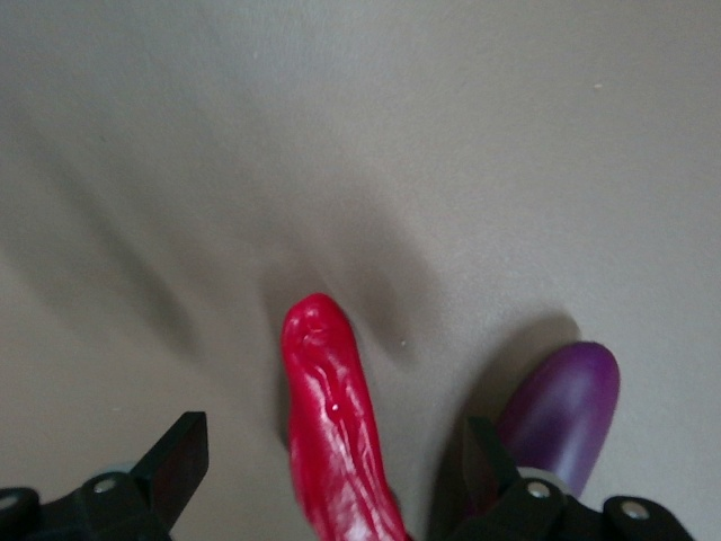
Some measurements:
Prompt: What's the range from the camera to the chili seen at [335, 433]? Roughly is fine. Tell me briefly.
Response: Roughly 16 cm from the viewpoint.

